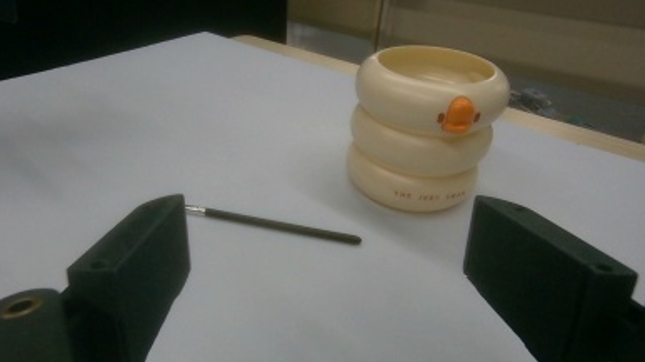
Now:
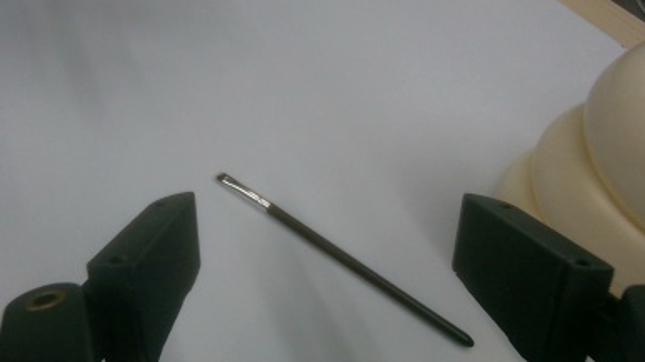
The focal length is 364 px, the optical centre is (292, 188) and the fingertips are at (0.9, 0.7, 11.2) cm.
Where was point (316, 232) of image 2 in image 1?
[243, 216]
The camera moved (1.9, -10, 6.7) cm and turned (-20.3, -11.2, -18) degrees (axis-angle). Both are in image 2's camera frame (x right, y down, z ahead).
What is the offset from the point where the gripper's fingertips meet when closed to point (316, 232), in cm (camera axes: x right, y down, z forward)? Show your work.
Match in image 1: (243, 216)
Lens distortion: small
Corrected for the turn = (243, 216) rotated by (20.3, 11.2, 18) degrees = (328, 80)
Disparity in y = 80 − 232 = -152 px
Pixels from centre = 80 − 188 = -108 px
Depth = (focal length × move down − pixels from centre × move ahead) / disparity = (364 × (-10) − (-108) × 6.7) / (-152) = (-3640 − (-723.6)) / (-152) = -2916.4 / (-152) = 19.2 cm
Right of the camera = (x − centre x) × depth / focal length = (316 − 292) × 19.2 / 364 = 1.3 cm
Down from the camera = (y − centre y) × depth / focal length = (232 − 188) × 19.2 / 364 = 2.3 cm
From the fingertips = (right, down, depth) − fingertips = (1.3, 2.3, 19.2) − (0.9, 0.7, 11.2) = (0.4, 1.6, 8.0) cm
If I closed now, would that point be between the fingertips? no
